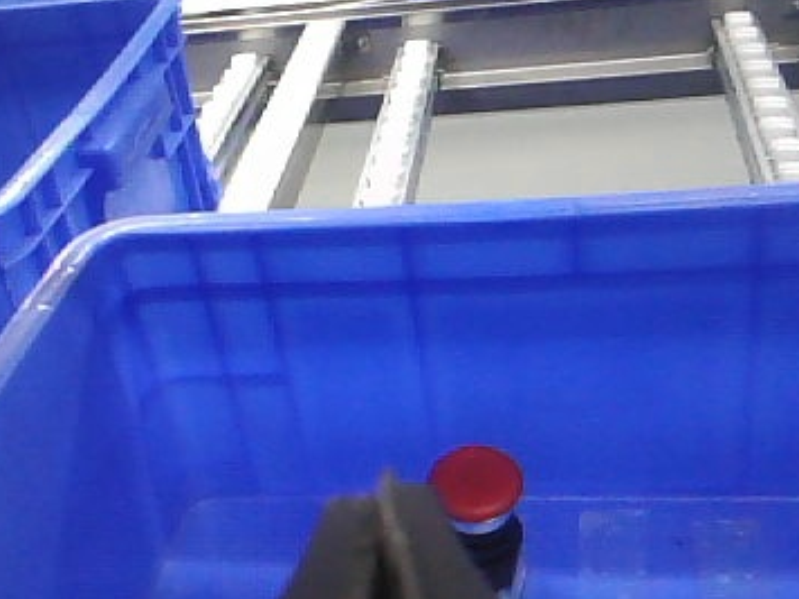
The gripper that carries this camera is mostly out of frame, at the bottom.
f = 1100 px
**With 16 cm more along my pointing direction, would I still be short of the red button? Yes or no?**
yes

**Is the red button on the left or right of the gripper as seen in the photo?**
Looks like right.

